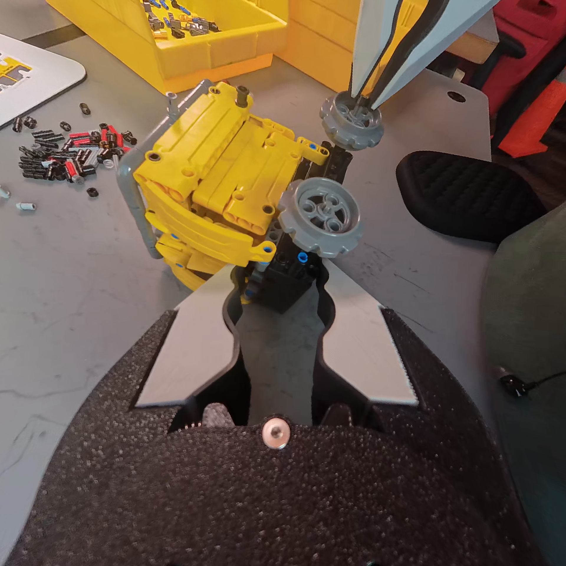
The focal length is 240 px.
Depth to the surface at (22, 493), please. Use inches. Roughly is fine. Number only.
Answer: 5
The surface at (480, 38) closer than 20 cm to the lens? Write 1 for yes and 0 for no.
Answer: 0
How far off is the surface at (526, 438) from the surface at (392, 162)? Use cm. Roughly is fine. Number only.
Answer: 30
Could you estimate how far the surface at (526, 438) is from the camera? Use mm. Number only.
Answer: 155
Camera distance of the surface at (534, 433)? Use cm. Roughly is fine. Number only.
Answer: 15
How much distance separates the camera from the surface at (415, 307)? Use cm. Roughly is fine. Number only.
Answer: 21
